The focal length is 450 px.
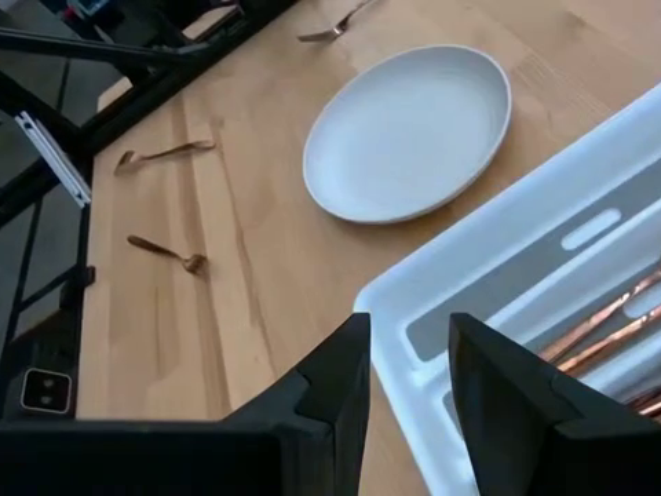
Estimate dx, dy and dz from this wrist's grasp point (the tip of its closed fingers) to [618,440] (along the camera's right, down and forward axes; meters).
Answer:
(0.009, 0.001, -0.065)

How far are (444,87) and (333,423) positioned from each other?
0.403m

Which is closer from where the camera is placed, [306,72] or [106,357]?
[106,357]

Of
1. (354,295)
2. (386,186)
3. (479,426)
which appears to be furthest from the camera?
(386,186)

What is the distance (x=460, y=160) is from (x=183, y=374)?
12.17 inches

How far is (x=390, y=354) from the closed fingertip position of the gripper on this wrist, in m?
0.182

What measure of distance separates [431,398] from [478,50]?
328 mm

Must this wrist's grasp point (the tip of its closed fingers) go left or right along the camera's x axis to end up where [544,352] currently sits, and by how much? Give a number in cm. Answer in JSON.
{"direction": "right", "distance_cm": 10.8}

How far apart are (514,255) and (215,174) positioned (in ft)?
1.226

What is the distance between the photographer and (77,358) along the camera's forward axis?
512 mm

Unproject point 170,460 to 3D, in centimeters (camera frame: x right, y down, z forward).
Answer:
(-1.2, 1.7, 3.6)

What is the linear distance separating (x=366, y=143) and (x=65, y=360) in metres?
0.405

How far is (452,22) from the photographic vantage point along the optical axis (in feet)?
1.498

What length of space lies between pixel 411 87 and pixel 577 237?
0.227m

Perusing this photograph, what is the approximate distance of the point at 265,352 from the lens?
1.240ft

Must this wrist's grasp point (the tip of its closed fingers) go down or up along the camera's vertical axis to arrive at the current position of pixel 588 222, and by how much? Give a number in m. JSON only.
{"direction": "up", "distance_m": 0.036}

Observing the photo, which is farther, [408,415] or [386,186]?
[386,186]

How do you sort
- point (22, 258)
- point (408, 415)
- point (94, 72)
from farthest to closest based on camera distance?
1. point (94, 72)
2. point (22, 258)
3. point (408, 415)

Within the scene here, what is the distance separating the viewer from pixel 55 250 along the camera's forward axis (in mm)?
2652

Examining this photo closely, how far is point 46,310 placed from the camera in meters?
2.367

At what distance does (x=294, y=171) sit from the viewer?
0.473 meters

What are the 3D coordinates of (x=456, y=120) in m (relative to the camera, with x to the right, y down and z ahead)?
(0.112, -0.112, 0.382)

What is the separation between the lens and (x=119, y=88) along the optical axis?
809 mm

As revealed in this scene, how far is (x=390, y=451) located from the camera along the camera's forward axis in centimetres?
28.4

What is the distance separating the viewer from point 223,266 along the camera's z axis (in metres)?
0.457

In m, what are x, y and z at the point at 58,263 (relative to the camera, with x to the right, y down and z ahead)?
(-1.480, 0.087, 2.557)

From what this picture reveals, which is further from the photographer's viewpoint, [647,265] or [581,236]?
[581,236]
